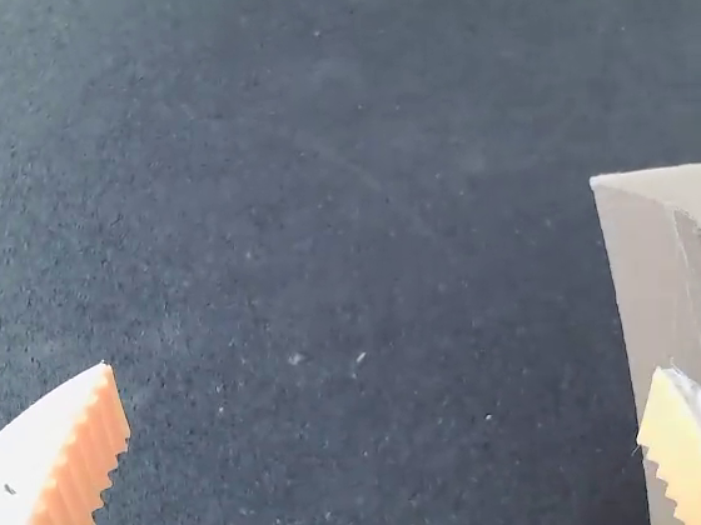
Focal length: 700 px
camera range to the spot at pixel x=123, y=101 = 31 cm
the spot at pixel x=93, y=243 camera depth = 28 cm
further back: the spot at pixel x=500, y=178 or the spot at pixel x=391, y=495 = The spot at pixel x=500, y=178
dist the spot at pixel x=409, y=513 to the spot at pixel x=339, y=453 = 4 cm
est. distance the spot at pixel x=500, y=178 to the spot at pixel x=123, y=101 = 18 cm
